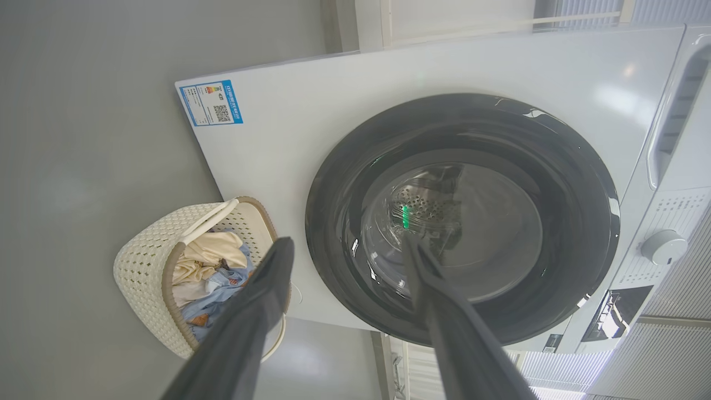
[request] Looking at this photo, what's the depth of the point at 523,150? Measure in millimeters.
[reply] Close to 336 mm.
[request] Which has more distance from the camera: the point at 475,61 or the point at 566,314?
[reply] The point at 566,314, I'd say.
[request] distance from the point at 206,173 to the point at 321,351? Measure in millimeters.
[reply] They're about 817 mm apart.
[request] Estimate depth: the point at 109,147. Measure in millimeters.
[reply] It's about 362 mm away.
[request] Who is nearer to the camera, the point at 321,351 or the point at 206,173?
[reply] The point at 206,173 is closest.
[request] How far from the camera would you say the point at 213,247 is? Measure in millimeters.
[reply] Around 450 mm.
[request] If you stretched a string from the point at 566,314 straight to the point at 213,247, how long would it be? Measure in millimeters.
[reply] Best guess: 580 mm.
